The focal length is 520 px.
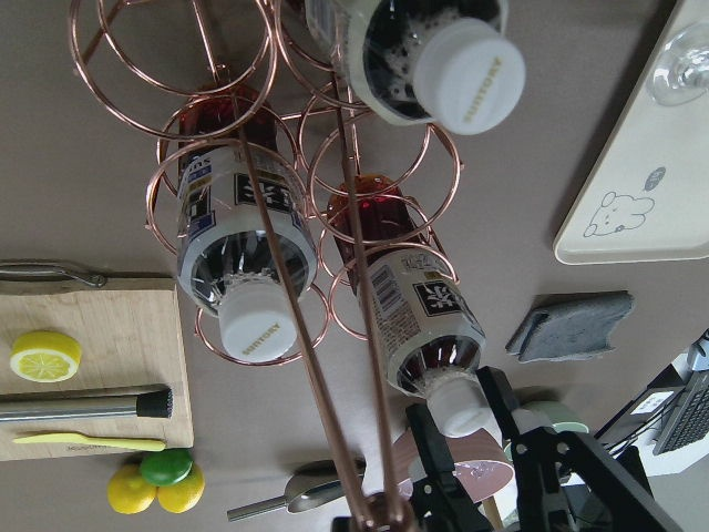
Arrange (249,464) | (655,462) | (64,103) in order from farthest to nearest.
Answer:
(655,462), (249,464), (64,103)

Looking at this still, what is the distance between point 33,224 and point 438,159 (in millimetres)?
336

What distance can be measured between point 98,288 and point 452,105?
38.9 cm

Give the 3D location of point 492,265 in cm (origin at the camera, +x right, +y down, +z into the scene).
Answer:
(14.7, -0.4, 55.0)

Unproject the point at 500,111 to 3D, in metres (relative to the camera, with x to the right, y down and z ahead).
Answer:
(0.055, -0.059, 0.194)

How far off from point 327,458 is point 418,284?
0.609 metres

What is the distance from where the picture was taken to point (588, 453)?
0.233 metres

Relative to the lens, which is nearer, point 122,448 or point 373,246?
point 373,246

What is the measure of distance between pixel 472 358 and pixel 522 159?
229mm

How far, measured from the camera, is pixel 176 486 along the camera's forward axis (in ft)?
2.403

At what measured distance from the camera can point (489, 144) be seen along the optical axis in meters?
0.433

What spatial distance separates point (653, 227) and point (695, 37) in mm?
215

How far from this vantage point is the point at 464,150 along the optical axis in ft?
1.420

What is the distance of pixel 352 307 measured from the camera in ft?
1.849

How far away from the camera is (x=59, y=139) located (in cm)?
36.7

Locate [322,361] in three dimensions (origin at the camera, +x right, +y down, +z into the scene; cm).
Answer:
(-3.9, 11.4, 63.1)

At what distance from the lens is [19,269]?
1.453 ft

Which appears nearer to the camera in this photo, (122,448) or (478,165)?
(478,165)

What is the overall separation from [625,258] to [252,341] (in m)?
0.489

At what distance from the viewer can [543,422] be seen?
0.842 feet

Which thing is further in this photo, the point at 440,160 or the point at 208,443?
the point at 208,443

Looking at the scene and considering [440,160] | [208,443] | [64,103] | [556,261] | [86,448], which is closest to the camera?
[64,103]

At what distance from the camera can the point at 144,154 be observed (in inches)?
15.24
